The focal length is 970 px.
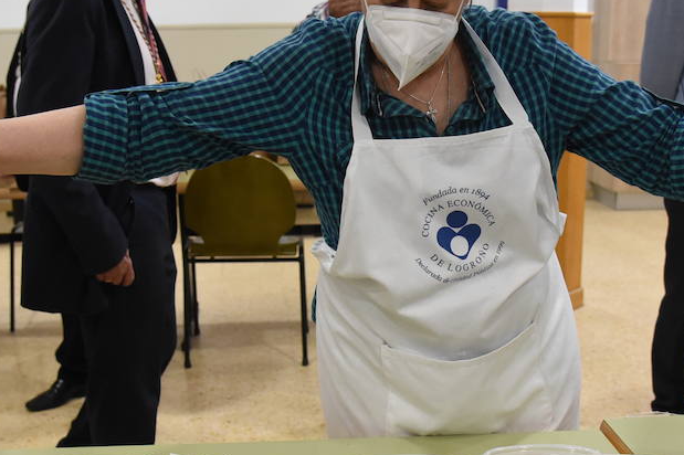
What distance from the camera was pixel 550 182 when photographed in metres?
1.55

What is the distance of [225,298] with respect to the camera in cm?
556

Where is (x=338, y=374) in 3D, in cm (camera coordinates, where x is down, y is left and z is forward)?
(25, 1, 159)

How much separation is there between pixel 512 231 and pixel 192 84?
555 millimetres

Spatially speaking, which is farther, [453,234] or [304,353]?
[304,353]

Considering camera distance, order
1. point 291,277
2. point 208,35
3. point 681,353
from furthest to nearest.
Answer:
point 208,35 > point 291,277 > point 681,353

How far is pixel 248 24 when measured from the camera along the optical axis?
7824 millimetres

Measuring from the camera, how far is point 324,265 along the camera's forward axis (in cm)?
161

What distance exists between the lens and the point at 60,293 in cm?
245

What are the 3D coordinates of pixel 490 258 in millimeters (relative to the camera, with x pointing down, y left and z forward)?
(50, -231, 1507)

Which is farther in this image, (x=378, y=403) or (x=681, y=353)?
(x=681, y=353)

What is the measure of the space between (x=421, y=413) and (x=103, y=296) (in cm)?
123

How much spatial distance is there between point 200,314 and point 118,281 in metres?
2.86

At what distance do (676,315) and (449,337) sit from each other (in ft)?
6.81

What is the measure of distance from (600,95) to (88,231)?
1.31m

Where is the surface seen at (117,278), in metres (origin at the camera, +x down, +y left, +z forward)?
(0.13, 0.56, 2.43)

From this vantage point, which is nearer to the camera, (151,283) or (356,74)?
(356,74)

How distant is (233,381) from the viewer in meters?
4.20

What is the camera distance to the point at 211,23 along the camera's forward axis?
25.6 feet

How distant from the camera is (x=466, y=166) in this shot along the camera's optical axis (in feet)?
4.87

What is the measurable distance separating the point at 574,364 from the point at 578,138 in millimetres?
388

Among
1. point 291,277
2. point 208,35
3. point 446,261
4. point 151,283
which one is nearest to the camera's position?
point 446,261

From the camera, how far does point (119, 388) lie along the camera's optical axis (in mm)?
2474
